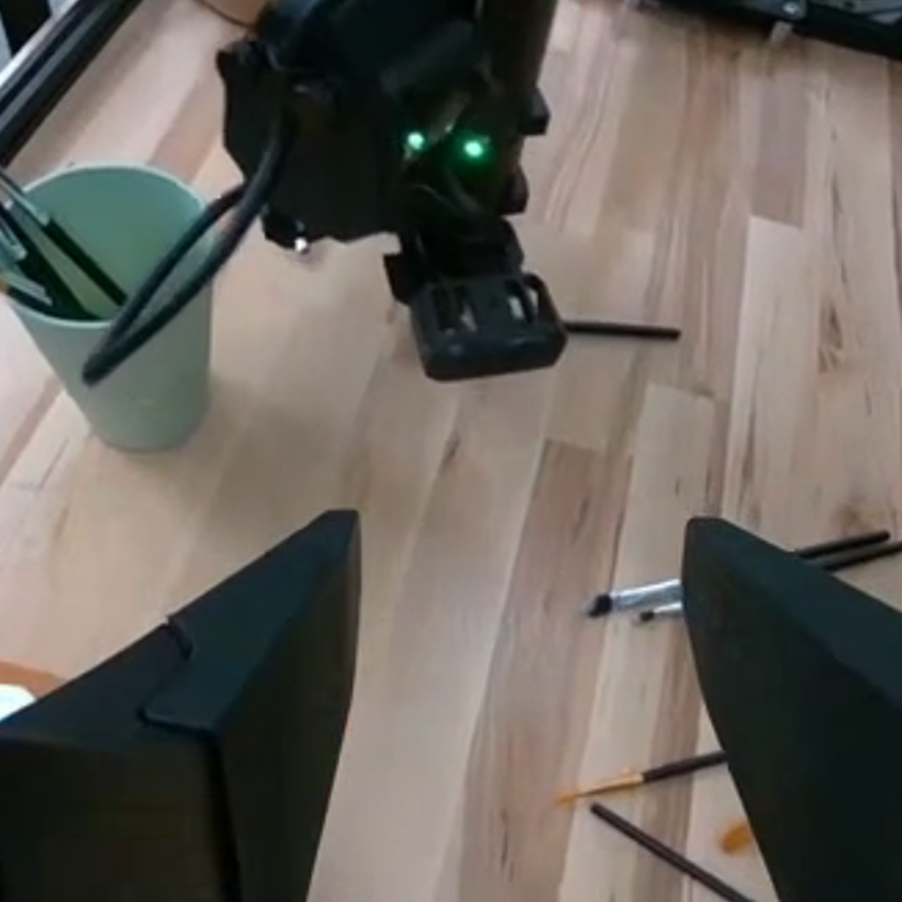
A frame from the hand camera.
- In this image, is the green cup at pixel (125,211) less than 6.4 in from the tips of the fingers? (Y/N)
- N
